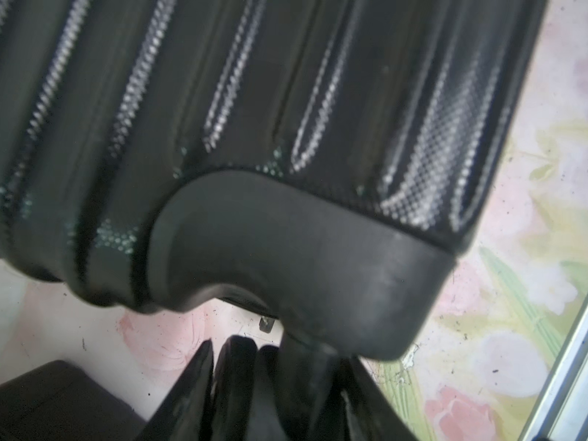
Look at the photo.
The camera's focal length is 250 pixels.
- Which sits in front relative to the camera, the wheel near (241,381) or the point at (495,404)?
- the wheel near (241,381)
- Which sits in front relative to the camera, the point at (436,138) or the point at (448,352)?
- the point at (436,138)
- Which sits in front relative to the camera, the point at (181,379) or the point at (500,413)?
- the point at (181,379)
